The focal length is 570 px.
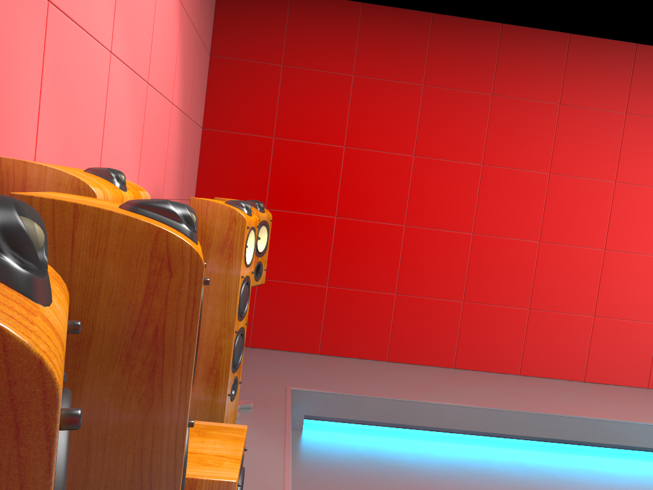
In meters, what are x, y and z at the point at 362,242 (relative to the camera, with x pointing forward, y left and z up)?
(4.05, -0.26, 0.02)

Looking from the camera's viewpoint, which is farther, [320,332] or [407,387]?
[320,332]

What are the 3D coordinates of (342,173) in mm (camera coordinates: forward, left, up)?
(4001, -115, 508)

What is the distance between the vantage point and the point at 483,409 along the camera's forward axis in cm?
336

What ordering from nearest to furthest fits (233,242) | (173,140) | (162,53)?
(233,242)
(162,53)
(173,140)

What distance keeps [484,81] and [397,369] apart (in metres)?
2.12

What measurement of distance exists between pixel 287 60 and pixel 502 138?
5.31ft

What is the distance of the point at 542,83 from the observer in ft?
13.3

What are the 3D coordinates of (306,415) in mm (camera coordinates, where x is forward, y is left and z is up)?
(3504, 124, -1057)

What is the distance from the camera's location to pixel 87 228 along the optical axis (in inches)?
26.7

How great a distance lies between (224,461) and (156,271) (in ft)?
3.22

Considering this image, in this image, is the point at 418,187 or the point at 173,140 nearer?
the point at 173,140

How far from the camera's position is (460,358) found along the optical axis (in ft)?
13.6

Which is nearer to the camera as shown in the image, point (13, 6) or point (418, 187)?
point (13, 6)

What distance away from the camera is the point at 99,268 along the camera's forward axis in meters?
0.69

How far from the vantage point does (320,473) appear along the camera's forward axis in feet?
9.25

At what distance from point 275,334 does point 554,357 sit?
6.82ft

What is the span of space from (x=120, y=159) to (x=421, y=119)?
2421 millimetres

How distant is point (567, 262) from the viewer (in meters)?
4.15

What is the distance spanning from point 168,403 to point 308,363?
318 cm

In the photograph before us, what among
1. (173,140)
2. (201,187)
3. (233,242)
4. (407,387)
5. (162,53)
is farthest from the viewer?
(201,187)

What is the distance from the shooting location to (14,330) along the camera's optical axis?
0.72 ft

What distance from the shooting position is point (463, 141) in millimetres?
4041
